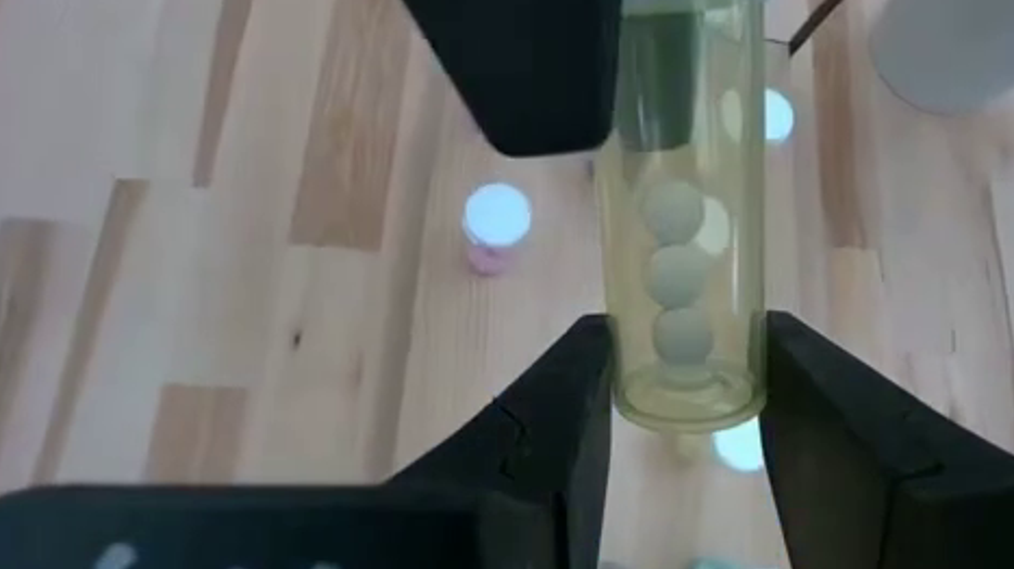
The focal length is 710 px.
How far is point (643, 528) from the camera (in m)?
0.32
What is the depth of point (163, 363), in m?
0.34
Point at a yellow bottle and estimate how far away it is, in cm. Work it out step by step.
Pixel: (682, 176)
Endpoints: (597, 180), (762, 185)
Size in the image = √((762 − 597)² + (185 − 180)²) = 165 px
True size ≈ 2.2 cm
Distance = focal length × true size / size in the image = 710 × 2.2 / 165 = 9.5 cm
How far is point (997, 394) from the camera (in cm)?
44.0
